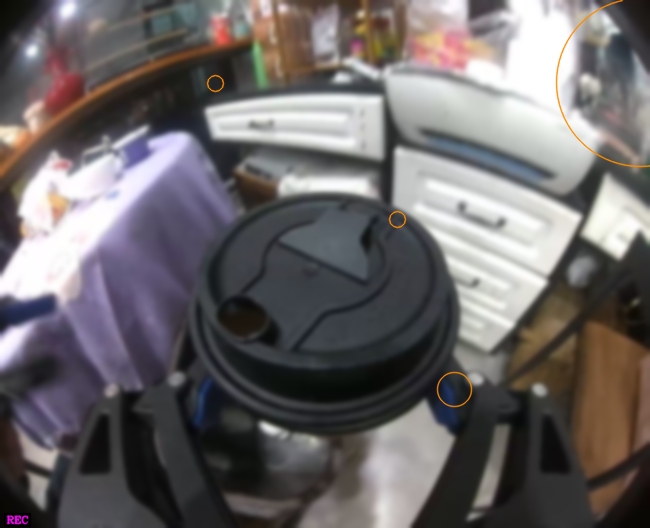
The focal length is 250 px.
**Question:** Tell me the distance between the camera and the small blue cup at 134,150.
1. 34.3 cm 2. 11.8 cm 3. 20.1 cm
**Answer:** 1

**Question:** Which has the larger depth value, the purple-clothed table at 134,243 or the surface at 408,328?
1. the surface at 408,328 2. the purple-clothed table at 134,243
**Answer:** 2

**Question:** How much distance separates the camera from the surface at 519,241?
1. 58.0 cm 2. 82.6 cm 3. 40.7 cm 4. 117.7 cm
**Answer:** 3

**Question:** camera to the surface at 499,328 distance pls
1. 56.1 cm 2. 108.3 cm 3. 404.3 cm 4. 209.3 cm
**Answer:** 1

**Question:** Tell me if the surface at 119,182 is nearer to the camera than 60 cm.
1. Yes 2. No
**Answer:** 1

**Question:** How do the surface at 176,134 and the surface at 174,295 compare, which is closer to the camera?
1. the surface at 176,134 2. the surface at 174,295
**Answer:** 2

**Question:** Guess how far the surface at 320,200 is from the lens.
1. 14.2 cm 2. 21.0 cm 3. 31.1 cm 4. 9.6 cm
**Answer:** 4

